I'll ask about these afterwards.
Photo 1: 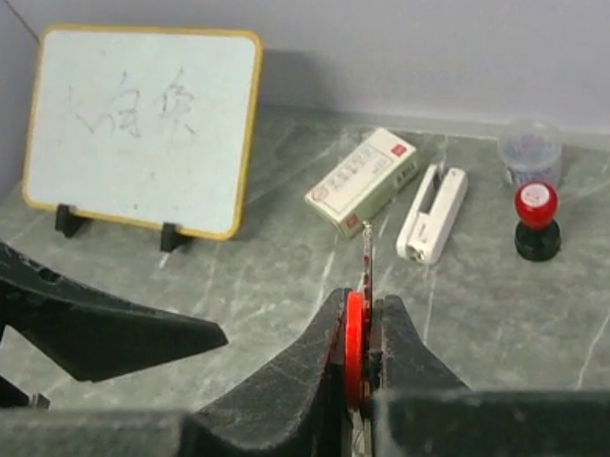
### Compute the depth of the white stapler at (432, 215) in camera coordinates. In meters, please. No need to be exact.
0.58

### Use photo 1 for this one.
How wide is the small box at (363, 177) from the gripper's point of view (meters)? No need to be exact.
0.06

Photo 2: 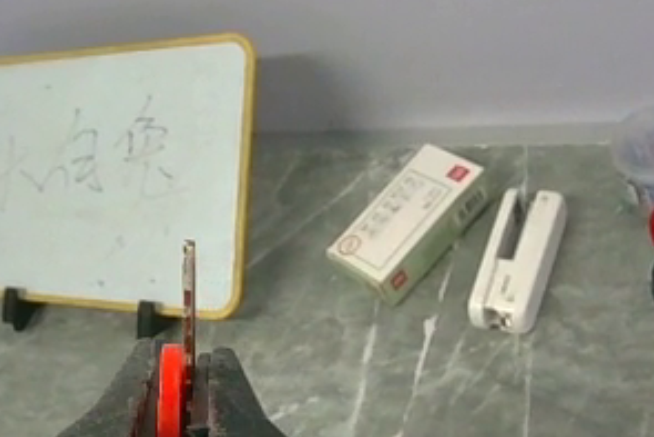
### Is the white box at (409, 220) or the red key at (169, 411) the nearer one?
red key

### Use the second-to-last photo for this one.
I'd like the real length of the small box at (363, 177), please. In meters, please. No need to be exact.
0.11

